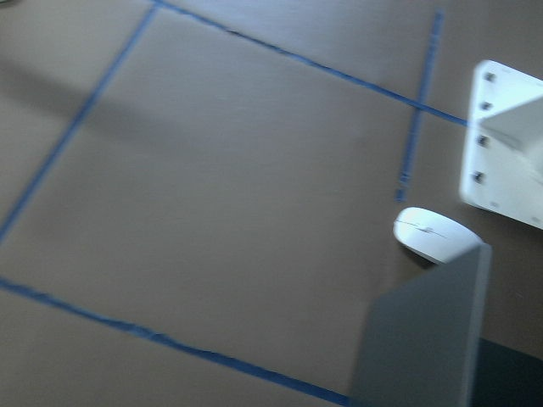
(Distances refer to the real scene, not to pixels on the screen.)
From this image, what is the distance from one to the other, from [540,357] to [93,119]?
1.902 feet

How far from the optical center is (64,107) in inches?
17.98

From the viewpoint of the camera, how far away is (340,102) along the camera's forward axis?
534 mm

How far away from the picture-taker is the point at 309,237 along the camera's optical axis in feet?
1.485

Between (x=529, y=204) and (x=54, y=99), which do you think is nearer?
(x=54, y=99)

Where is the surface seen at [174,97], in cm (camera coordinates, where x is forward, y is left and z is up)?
(48.9, 12.1, 13.5)

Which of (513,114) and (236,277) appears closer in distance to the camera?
(236,277)

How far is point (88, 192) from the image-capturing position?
424 millimetres

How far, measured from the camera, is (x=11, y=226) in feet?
1.312

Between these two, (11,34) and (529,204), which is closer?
(11,34)

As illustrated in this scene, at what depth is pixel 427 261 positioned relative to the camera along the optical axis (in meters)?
0.467

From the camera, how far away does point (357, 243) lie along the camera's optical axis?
1.509ft

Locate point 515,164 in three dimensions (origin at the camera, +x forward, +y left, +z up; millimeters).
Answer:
(535, -331, 57)

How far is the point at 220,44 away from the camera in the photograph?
534 millimetres

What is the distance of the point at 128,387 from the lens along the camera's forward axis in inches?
14.42

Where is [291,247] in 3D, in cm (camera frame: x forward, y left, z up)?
(44.5, -2.2, -4.7)

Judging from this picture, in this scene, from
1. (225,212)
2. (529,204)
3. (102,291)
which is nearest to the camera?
(102,291)

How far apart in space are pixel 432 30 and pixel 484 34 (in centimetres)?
9.3

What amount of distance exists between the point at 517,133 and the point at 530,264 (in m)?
0.177

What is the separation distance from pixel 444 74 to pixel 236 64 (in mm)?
310

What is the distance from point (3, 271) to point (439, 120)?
554mm

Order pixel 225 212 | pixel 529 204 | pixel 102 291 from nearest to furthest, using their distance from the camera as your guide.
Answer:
1. pixel 102 291
2. pixel 225 212
3. pixel 529 204

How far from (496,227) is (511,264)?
0.157 ft
